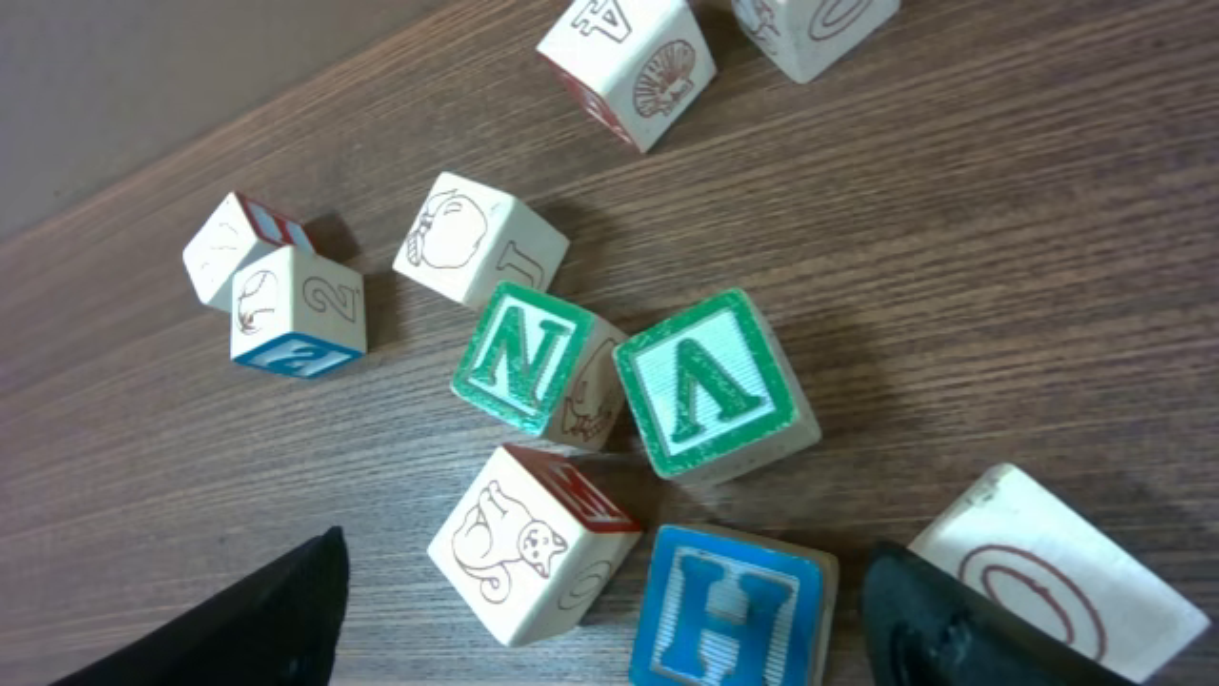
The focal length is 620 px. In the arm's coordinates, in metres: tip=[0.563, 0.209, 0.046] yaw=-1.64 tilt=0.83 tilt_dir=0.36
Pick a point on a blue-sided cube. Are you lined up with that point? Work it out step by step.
Blue-sided cube: pixel (743, 589)
Going straight down, the gripper lands at: (652, 564)
Offset right in the image ≈ 0.017 m
Offset up in the image ≈ -0.004 m
Image right, in the arm's axes = (cos(yaw), sin(yaw)) = (cos(-1.64), sin(-1.64)) = (-0.069, -0.998)
Image up, in the arm's axes = (-sin(yaw), cos(yaw)) = (0.998, -0.069)
Move = offset right × image right + offset up × image up = 0.017 × (-0.069, -0.998) + (-0.004) × (0.998, -0.069) = (-0.005, -0.017) m
Target = tip + move = (0.563, 0.209) + (-0.005, -0.017) = (0.558, 0.192) m
Length of the move = √((-0.005)² + (-0.017)²) = 0.018 m
Lined up (within 0.02 m)? 0.018 < 0.02, so yes
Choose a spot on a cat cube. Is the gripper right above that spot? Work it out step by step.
Cat cube: pixel (480, 241)
Going straight down, the gripper lands at: (652, 564)
Offset right in the image ≈ -0.043 m
Offset up in the image ≈ 0.074 m
Image right, in the arm's axes = (cos(yaw), sin(yaw)) = (cos(-1.64), sin(-1.64)) = (-0.069, -0.998)
Image up, in the arm's axes = (-sin(yaw), cos(yaw)) = (0.998, -0.069)
Move = offset right × image right + offset up × image up = -0.043 × (-0.069, -0.998) + 0.074 × (0.998, -0.069) = (0.077, 0.038) m
Target = tip + move = (0.563, 0.209) + (0.077, 0.038) = (0.640, 0.247) m
Length of the move = √(0.077² + 0.038²) = 0.086 m
Lined up (within 0.02 m)? 0.086 ≥ 0.02, so no
